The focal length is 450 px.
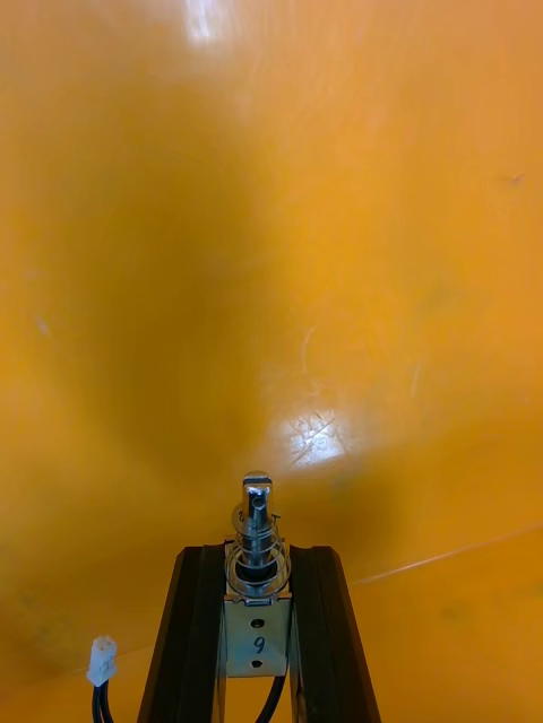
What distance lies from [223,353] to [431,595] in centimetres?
11.5

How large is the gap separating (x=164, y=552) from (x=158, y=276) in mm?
88

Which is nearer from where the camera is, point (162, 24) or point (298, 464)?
point (162, 24)

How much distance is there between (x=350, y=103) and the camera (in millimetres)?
85

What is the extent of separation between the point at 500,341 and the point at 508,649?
0.309ft

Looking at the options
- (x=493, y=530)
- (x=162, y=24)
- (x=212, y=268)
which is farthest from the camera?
(x=493, y=530)

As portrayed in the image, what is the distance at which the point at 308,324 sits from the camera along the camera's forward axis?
0.348 ft

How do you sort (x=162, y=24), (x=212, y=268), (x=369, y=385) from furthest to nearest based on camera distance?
(x=369, y=385) → (x=212, y=268) → (x=162, y=24)

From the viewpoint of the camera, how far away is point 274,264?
0.098 metres

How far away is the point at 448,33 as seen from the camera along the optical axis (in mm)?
82

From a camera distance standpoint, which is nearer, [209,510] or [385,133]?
[385,133]

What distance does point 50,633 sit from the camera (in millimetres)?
146

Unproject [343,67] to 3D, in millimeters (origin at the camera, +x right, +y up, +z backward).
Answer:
(15, 53, -82)

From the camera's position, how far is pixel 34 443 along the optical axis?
0.361ft

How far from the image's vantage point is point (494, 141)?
0.092 m

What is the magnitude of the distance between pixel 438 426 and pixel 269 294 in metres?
0.066

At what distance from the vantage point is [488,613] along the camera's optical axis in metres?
0.141

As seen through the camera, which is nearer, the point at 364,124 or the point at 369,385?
the point at 364,124

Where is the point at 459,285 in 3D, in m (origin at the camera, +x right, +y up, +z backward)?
(0.048, 0.016, -0.107)

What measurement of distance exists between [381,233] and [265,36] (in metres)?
0.044

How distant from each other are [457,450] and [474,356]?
33mm

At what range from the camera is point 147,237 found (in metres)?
0.091

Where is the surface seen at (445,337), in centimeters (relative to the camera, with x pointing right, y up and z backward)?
(4.7, 0.3, -11.4)
